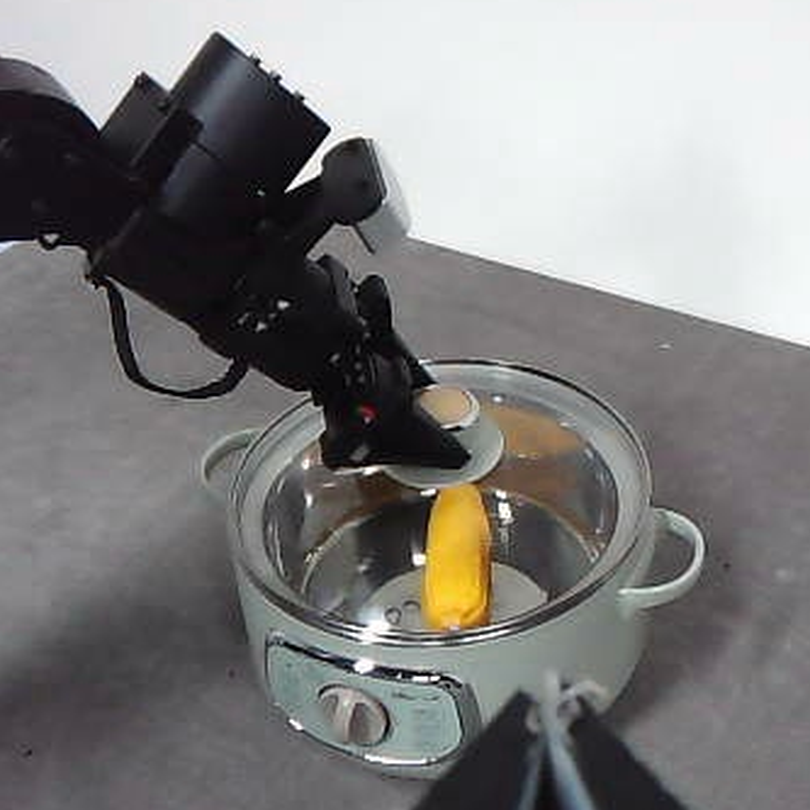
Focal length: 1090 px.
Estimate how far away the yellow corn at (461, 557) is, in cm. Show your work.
Actual size ≈ 3.8 cm
Endpoints: (426, 557), (490, 557)
Size in the image = 490 - 426 = 64 px
Depth = focal length · actual size / size in the image = 1090 · 3.8 / 64 = 64.7 cm
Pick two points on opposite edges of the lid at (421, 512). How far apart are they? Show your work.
Actual size ≈ 23.5 cm
Endpoints: (245, 569), (639, 443)
Size in the image = √((639 - 245)² + (569 - 443)²) = 414 px
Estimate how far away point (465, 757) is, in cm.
10.6
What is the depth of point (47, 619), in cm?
72.2
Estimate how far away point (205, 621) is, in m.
0.72
